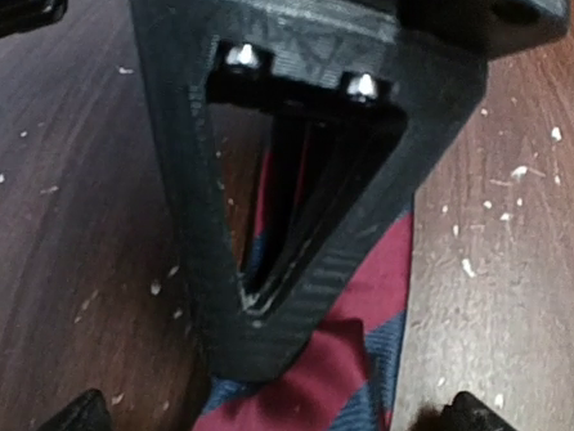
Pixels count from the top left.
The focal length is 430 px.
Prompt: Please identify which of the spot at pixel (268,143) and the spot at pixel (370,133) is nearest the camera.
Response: the spot at pixel (370,133)

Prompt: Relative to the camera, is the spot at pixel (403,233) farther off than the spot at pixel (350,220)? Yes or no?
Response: yes

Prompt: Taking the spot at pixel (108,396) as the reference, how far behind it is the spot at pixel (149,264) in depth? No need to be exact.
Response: 2cm

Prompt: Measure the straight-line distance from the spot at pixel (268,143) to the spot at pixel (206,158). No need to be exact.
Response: 7cm

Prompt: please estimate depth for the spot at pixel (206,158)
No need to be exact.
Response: 7cm

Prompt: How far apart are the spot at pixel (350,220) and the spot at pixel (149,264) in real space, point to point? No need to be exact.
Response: 7cm

